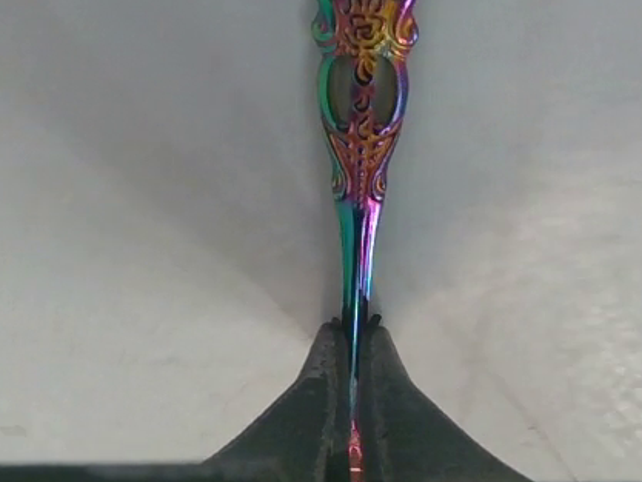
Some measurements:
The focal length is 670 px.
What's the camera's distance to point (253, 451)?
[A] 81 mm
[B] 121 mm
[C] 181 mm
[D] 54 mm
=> [A] 81 mm
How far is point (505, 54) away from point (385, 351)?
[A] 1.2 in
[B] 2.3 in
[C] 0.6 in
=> [B] 2.3 in
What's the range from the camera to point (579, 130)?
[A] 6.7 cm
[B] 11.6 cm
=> [B] 11.6 cm
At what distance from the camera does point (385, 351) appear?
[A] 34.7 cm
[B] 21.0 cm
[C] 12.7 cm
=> [C] 12.7 cm
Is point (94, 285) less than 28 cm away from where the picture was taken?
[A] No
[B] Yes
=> [B] Yes
